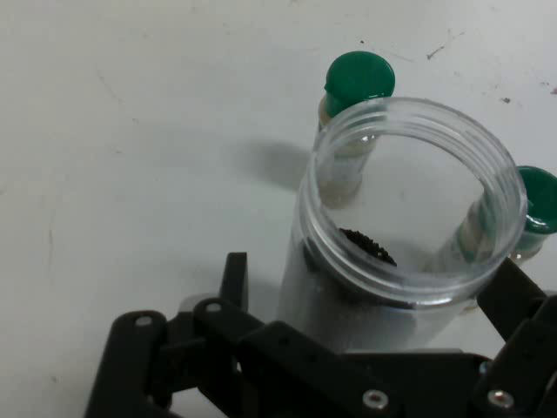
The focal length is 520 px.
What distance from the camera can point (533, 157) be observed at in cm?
38.1

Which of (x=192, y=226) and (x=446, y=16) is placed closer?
(x=192, y=226)

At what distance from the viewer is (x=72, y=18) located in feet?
1.388

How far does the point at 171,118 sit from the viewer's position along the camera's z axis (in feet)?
1.239

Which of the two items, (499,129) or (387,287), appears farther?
(499,129)

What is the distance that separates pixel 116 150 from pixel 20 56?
0.389 feet

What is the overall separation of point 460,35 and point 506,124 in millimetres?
95

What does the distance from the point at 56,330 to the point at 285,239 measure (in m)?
0.143

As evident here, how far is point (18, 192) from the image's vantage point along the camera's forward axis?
1.114 feet

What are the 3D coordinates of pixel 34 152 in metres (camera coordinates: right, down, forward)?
(-0.164, -0.037, 0.356)

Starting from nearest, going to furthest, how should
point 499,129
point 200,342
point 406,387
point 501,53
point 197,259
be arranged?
point 406,387 → point 200,342 → point 197,259 → point 499,129 → point 501,53

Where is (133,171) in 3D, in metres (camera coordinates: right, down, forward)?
(-0.098, -0.025, 0.353)

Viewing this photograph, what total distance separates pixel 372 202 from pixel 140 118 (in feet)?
0.570

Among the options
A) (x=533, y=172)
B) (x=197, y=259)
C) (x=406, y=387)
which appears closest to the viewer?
(x=406, y=387)

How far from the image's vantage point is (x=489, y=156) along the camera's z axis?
0.154 meters

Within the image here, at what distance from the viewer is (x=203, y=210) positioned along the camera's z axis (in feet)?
1.122

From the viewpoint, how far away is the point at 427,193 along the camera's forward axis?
35.9 centimetres

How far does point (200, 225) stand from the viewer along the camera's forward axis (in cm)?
33.6

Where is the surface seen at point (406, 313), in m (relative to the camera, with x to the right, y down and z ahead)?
(0.036, 0.030, 0.152)

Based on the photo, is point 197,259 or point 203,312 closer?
point 203,312

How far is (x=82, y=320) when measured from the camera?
0.300 metres

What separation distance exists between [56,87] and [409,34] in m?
0.280

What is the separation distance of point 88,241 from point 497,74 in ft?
1.084
